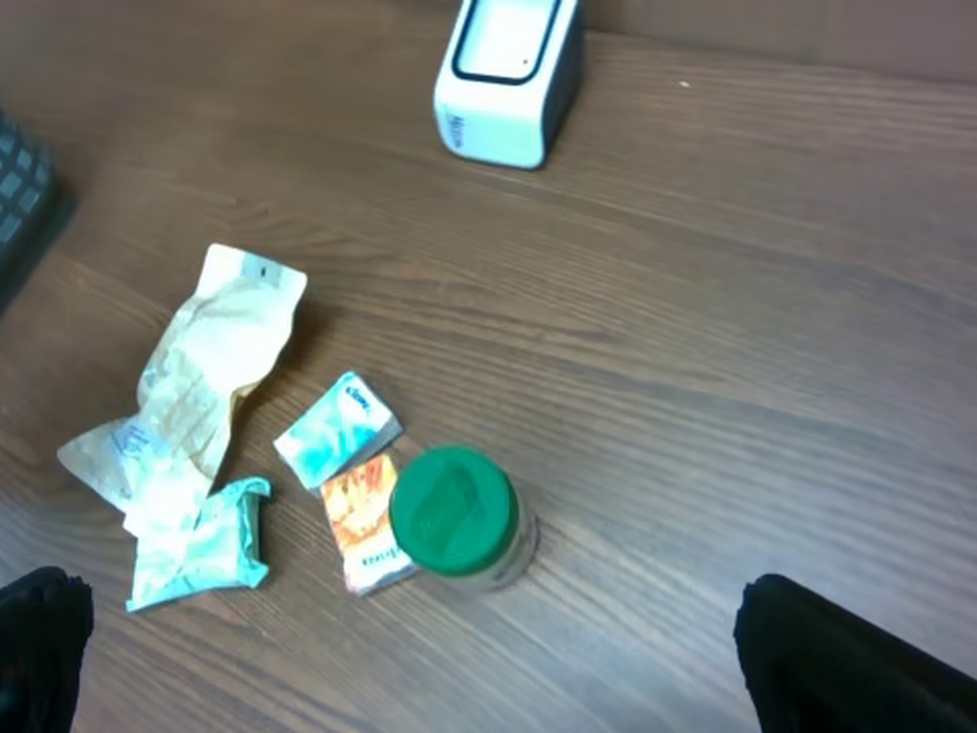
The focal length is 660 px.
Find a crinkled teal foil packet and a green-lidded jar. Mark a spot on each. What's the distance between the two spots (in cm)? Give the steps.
Crinkled teal foil packet: at (194, 560), depth ≈ 44.4 cm
Green-lidded jar: at (461, 518), depth ≈ 33.7 cm
Difference in the image plane ≈ 18.3 cm
Depth difference = 44.4 - 33.7 = 10.7 cm
Distance = sqrt(difference in the image plane^2 + depth difference^2) = sqrt(18.3^2 + 10.7^2) = 21.2 cm
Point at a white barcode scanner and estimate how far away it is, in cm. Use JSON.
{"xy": [515, 53], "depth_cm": 47.8}
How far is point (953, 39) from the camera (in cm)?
41.5
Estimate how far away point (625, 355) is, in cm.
43.4
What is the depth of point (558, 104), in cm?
50.3
